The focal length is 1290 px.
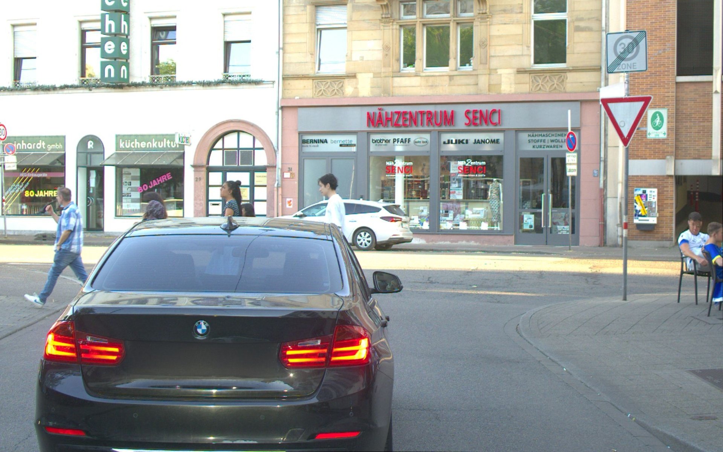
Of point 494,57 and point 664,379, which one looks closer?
point 664,379

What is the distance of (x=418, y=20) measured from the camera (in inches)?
1613

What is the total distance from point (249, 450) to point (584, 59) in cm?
3448

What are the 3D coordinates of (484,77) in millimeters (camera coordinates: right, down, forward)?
(3899, -4460, 40153)

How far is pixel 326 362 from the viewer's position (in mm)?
5899

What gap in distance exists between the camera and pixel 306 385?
5827 mm

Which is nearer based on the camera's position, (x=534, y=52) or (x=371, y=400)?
(x=371, y=400)

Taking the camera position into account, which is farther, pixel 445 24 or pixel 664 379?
pixel 445 24

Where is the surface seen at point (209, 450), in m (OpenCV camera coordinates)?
(-0.66, 1.01, 5.71)

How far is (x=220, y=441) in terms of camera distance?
577 cm

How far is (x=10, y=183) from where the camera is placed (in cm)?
4668

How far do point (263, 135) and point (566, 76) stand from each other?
34.3 feet

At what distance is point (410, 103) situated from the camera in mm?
40950

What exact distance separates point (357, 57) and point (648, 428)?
36.4 metres

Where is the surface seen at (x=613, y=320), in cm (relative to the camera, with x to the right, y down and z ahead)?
(311, 120, 1572)

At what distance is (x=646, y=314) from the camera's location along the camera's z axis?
16.6 metres

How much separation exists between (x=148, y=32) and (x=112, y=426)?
131 feet

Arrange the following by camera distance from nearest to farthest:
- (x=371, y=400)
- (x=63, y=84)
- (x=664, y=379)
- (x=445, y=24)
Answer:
1. (x=371, y=400)
2. (x=664, y=379)
3. (x=445, y=24)
4. (x=63, y=84)

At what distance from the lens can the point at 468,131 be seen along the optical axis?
1590 inches

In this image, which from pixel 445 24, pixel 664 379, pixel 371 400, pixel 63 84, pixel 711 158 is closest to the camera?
pixel 371 400

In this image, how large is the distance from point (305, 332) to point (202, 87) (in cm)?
3859

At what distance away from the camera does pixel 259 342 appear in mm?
5847

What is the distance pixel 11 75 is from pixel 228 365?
141 ft
